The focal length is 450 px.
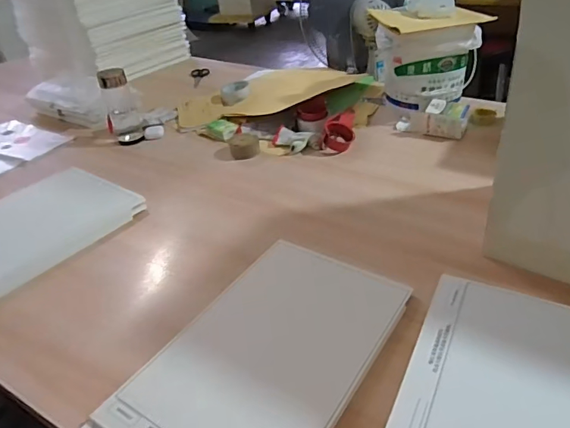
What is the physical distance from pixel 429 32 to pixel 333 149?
0.378m

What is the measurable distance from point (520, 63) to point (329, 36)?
2.390 m

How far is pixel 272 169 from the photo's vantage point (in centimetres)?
105.7

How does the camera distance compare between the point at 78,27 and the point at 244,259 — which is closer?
the point at 244,259

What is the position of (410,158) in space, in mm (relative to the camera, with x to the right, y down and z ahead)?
(292, -129, 1004)

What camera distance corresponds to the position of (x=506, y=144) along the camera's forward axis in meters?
0.594

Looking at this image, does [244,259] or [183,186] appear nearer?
[244,259]

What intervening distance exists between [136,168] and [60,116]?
0.476m

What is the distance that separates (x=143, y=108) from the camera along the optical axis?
147.9 centimetres

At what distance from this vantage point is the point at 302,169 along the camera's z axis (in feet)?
3.434

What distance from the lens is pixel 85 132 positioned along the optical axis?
4.358ft

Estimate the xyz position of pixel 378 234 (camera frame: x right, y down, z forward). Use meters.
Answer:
(0.181, 0.038, 0.848)

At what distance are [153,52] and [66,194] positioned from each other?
36.45 inches

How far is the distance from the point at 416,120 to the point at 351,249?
0.459m

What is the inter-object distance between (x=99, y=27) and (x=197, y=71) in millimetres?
333

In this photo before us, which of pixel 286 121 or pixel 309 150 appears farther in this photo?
pixel 286 121

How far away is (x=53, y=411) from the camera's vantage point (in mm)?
638

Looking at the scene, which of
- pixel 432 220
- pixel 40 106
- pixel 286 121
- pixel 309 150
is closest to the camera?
pixel 432 220

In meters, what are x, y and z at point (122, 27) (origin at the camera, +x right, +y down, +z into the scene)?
(-0.557, -0.654, 1.613)

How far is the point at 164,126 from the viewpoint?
1.283 m

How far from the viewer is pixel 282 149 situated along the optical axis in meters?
1.114

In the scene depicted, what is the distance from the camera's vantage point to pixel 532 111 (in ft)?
1.756

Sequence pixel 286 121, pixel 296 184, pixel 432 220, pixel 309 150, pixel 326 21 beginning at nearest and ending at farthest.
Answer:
pixel 432 220, pixel 296 184, pixel 309 150, pixel 286 121, pixel 326 21
